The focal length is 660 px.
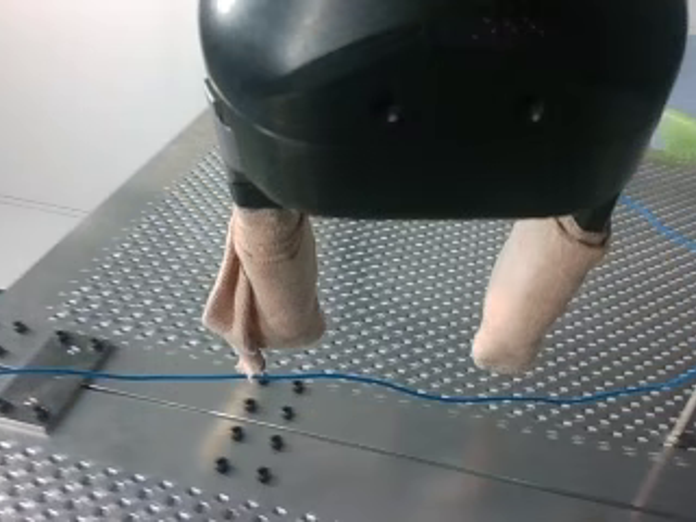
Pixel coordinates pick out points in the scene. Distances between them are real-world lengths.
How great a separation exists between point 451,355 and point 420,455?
12.3cm

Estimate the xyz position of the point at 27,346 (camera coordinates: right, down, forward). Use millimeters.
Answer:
(-264, 71, 554)

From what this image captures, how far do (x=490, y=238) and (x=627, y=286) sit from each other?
0.160 metres

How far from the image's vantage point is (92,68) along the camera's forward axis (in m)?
1.714

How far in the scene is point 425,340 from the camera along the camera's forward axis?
1.983 feet

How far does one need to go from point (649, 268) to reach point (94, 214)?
0.622m

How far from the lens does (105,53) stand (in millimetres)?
1684

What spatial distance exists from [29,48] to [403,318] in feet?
4.934

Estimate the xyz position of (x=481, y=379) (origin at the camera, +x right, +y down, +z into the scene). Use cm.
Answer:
(11.6, 10.3, 56.8)

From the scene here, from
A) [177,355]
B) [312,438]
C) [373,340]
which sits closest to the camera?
[312,438]

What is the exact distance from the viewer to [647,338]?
635 mm

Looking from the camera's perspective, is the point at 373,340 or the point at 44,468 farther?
the point at 373,340

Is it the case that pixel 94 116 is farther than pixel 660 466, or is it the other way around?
pixel 94 116

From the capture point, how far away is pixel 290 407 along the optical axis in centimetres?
51.7

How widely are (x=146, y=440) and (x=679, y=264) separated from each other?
2.015 feet

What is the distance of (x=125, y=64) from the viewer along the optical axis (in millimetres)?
1692

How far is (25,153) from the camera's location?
6.266 feet

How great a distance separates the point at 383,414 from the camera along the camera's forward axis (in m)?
0.523

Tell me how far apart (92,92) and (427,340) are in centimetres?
145.4

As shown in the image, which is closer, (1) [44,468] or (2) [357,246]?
(1) [44,468]

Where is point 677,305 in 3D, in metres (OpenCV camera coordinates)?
(0.347, 0.047, 0.687)

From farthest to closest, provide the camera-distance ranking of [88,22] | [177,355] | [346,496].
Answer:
[88,22]
[177,355]
[346,496]

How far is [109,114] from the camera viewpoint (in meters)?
1.781
